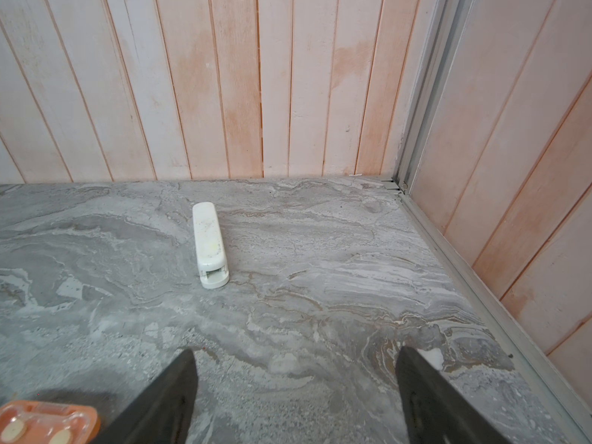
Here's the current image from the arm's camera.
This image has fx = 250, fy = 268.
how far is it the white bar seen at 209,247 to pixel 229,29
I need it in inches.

12.1

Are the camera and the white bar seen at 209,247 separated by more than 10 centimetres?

Yes

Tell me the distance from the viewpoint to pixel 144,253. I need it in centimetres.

32.2

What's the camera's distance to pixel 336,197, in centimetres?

43.8

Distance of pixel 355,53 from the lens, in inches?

15.7

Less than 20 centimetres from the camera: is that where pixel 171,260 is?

No

